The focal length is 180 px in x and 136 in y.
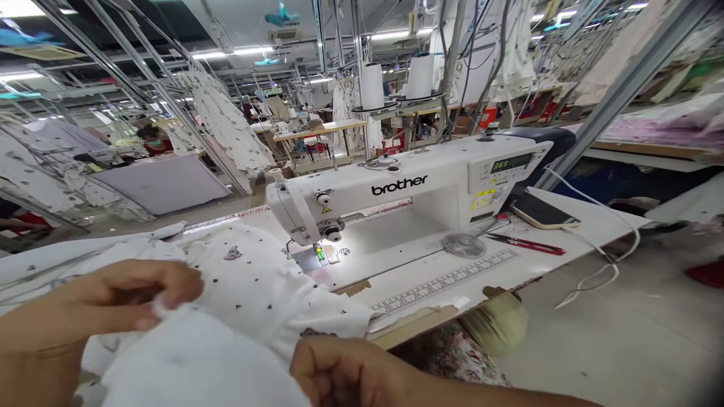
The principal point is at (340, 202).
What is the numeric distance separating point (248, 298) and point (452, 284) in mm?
345

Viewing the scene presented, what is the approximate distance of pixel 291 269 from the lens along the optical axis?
1.130 ft

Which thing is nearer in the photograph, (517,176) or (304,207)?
(304,207)

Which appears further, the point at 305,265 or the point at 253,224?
the point at 253,224

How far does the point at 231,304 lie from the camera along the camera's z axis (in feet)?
0.988

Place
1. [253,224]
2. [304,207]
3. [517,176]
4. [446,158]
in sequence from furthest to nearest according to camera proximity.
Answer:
[253,224] > [517,176] > [446,158] > [304,207]

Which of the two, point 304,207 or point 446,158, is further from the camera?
point 446,158

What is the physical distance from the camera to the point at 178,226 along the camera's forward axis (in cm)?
56.6

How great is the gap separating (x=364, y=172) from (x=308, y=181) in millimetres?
83

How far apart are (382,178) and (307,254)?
0.882ft

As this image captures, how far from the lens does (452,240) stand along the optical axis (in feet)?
1.143

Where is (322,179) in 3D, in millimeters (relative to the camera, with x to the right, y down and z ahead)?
(-26, -44, 258)

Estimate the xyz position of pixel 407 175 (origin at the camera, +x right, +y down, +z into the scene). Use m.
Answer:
(0.097, -0.052, 0.253)

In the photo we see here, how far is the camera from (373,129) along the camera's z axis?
95.54 inches

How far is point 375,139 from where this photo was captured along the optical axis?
257.3cm

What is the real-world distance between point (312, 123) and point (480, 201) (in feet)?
7.048

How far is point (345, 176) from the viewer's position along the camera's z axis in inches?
10.26

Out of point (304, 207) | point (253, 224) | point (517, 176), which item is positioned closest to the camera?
point (304, 207)

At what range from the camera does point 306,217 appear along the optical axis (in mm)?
242

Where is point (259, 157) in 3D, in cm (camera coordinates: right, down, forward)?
(-100.5, -73.7, 218.7)

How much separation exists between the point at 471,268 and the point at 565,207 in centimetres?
32.8

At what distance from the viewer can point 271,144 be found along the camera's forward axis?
3284 mm

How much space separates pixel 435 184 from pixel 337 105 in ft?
9.223
